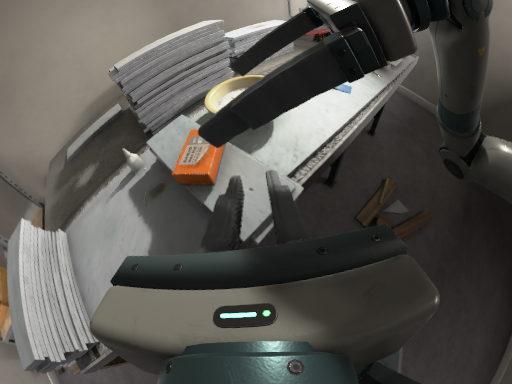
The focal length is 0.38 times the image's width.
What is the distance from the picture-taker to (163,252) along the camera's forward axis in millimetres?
299

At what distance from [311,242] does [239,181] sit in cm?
12.4

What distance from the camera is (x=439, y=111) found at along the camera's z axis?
195mm

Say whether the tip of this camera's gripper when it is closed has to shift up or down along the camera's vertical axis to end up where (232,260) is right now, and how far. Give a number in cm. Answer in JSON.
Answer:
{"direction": "down", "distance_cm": 3.6}

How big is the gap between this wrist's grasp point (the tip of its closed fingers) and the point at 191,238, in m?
0.169

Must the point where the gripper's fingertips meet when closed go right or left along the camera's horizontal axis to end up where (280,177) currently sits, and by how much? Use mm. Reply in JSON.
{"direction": "right", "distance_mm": 36}

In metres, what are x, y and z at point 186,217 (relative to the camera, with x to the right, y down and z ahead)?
(-0.122, 0.045, 0.329)

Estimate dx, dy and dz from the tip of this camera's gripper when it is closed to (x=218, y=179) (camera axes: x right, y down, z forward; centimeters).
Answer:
(-5.4, -0.9, 7.9)

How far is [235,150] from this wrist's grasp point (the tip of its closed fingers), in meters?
0.124

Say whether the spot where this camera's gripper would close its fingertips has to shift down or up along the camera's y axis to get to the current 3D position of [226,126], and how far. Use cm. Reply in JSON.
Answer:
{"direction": "up", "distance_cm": 4.1}

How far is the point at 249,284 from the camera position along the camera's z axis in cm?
6.2

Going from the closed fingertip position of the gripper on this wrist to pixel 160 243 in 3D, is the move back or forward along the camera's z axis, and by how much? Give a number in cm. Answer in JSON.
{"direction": "forward", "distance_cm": 10.0}

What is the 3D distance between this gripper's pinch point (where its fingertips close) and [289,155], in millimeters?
186

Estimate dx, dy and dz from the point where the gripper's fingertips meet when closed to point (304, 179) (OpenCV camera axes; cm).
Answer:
(8.9, -1.4, 14.0)

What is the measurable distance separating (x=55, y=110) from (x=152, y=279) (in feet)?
3.513

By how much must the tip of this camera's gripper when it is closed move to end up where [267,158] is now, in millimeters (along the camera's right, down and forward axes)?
(23, -55, 165)

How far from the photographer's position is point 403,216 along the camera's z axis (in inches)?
39.79

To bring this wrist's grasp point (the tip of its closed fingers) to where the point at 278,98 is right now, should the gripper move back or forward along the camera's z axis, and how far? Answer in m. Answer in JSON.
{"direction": "back", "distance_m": 0.097}

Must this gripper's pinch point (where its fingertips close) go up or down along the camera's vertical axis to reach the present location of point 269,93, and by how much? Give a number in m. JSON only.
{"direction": "up", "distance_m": 0.051}

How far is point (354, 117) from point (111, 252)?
630mm
